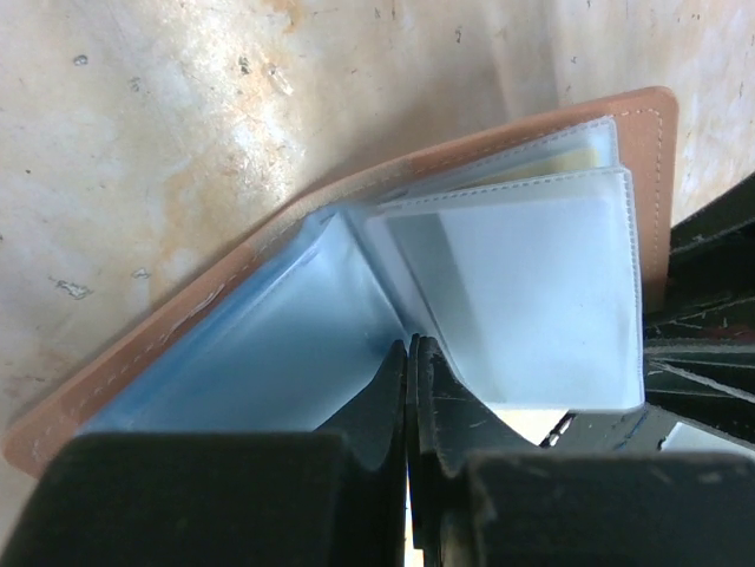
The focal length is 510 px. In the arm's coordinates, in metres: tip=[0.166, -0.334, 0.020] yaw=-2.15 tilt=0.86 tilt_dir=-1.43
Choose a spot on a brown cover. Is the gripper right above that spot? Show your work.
Brown cover: pixel (642, 109)
Going straight down, the gripper lands at: (416, 349)
Error right in the image ~ 0.016 m
Error up in the image ~ 0.067 m
Image right, in the arm's axes = (cos(yaw), sin(yaw)) = (cos(-2.15), sin(-2.15)) = (-0.547, -0.837)
Image up, in the arm's axes = (-sin(yaw), cos(yaw)) = (0.837, -0.547)
Move = error right * image right + error up * image up = 0.016 * (-0.547, -0.837) + 0.067 * (0.837, -0.547) = (0.047, -0.050) m
Target = tip + move = (0.166, -0.334) + (0.047, -0.050) = (0.213, -0.384) m
Length of the move = sqrt(0.047**2 + (-0.050)**2) = 0.069 m
Lined up (within 0.02 m)? 0.069 >= 0.02, so no
